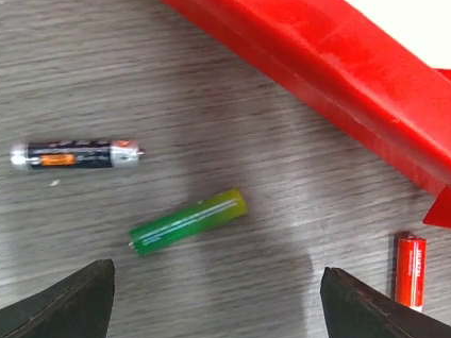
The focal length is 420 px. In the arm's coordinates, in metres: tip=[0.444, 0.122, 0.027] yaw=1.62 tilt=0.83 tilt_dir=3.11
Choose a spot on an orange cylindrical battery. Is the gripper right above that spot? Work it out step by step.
Orange cylindrical battery: at (410, 275)
Spot straight below the gripper: (214, 271)
Offset right in the picture ≈ 0.075 m
Offset up in the picture ≈ -0.002 m
Picture right, in the arm's axes = (cos(yaw), sin(yaw)) = (cos(1.62), sin(1.62)) = (-0.049, 0.999)
Picture up, in the arm's axes = (-sin(yaw), cos(yaw)) = (-0.999, -0.049)
Move = offset right × picture right + offset up × picture up = 0.075 × (-0.049, 0.999) + (-0.002) × (-0.999, -0.049) = (-0.002, 0.075) m
New position = tip + move = (0.444, 0.122) + (-0.002, 0.075) = (0.442, 0.197) m
Distance to move = √((-0.002)² + 0.075²) = 0.075 m
Lined up (within 0.02 m)? 0.075 ≥ 0.02, so no
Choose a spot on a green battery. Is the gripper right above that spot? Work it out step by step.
Green battery: at (214, 212)
Spot straight below the gripper: (214, 271)
Offset right in the picture ≈ -0.001 m
Offset up in the picture ≈ 0.023 m
Picture right, in the arm's axes = (cos(yaw), sin(yaw)) = (cos(1.62), sin(1.62)) = (-0.049, 0.999)
Picture up, in the arm's axes = (-sin(yaw), cos(yaw)) = (-0.999, -0.049)
Move = offset right × picture right + offset up × picture up = -0.001 × (-0.049, 0.999) + 0.023 × (-0.999, -0.049) = (-0.023, -0.002) m
New position = tip + move = (0.444, 0.122) + (-0.023, -0.002) = (0.421, 0.120) m
Distance to move = √((-0.023)² + (-0.002)²) = 0.023 m
Lined up (within 0.02 m)? 0.023 ≥ 0.02, so no
